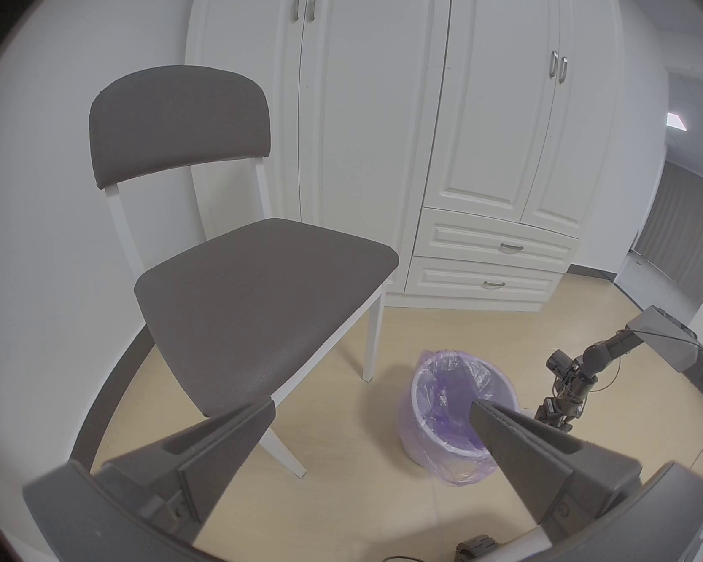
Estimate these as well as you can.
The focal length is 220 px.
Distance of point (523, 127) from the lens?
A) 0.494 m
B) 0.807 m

A)

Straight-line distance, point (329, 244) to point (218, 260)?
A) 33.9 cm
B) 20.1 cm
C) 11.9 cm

B)

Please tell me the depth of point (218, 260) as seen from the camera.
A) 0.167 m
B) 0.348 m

B)

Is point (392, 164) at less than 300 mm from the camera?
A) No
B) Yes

A)

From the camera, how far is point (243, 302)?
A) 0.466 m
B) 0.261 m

B)

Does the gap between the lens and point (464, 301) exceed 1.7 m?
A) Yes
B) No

B)

